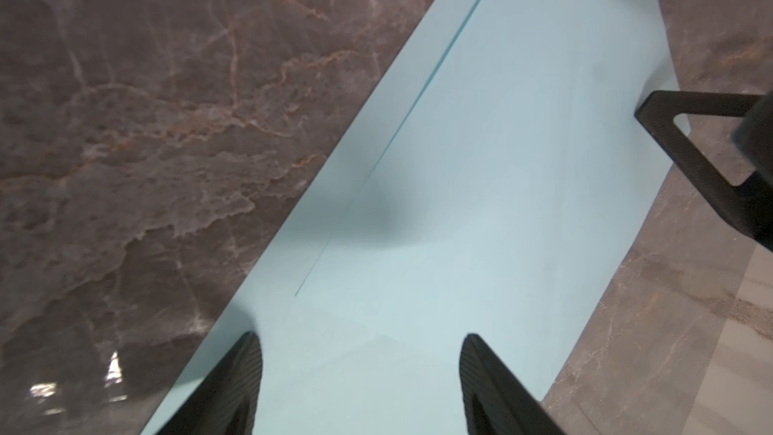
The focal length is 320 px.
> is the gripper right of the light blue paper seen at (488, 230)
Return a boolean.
false
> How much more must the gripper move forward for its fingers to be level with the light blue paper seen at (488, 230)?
Around 4.5 cm forward.
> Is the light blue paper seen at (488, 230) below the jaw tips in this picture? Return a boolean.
False.
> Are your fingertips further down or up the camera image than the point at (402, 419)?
In the camera image, the fingertips appear further up.
